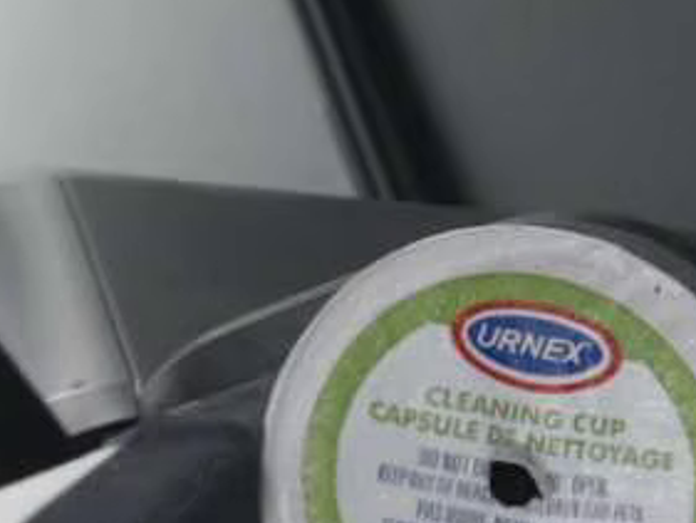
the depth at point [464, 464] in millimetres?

Around 113 mm

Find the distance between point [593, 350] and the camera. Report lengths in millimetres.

Around 114 mm

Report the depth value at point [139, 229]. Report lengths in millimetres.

Around 311 mm

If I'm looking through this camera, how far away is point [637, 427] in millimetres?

Around 113 mm

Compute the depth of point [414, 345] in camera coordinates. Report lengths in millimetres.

Around 115 mm

